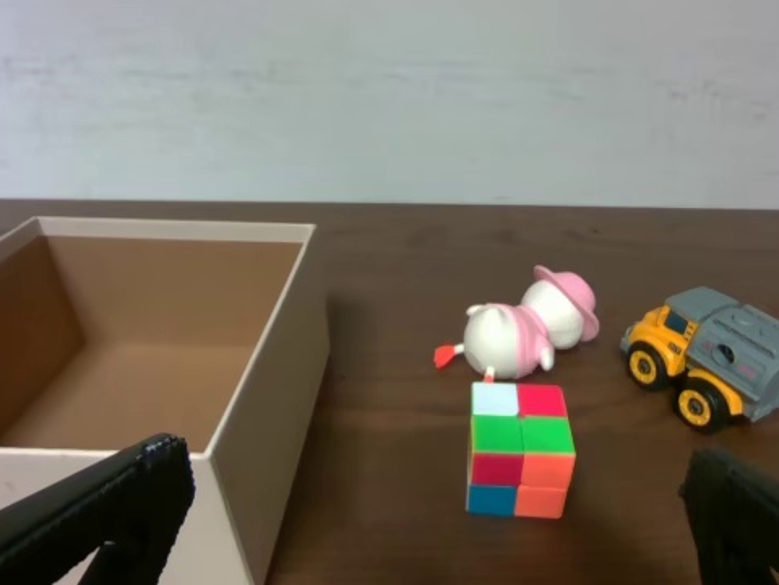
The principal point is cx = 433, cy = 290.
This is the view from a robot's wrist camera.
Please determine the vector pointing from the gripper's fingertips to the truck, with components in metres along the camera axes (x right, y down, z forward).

0.165, -0.001, 0.222

